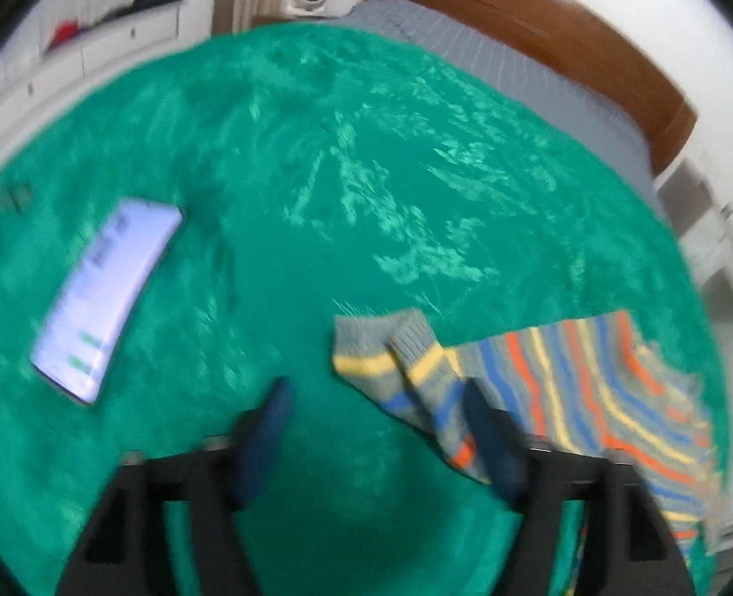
Operator: Does the spot at x=630, y=265 fall at a range of less than 0.2m from the camera?
Options: Yes | No
Robot: No
Operator: Does the spot at x=615, y=186 fall at a range of less than 0.2m from the camera?
Options: Yes | No
Robot: No
Operator: Does the spot at x=250, y=141 fall at a range of less than 0.1m from the camera?
Options: Yes | No
Robot: No
Operator: Does the spot at x=318, y=470 fall at a range of less than 0.2m from the camera?
Options: Yes | No
Robot: Yes
Operator: Does the spot at x=229, y=401 fall at a range of less than 0.09m from the camera?
Options: Yes | No
Robot: No
Operator: Does the spot at x=312, y=144 fall at a range of less than 0.1m from the camera?
Options: No | Yes
Robot: No
Operator: If you stretched a string from the spot at x=250, y=141 straight to the spot at x=318, y=470, how long would it be?
Options: 0.043m | 0.077m | 0.139m | 0.252m
Robot: 0.252m
Operator: distance camera the spot at x=394, y=260
Options: 0.431m | 0.203m
Robot: 0.203m
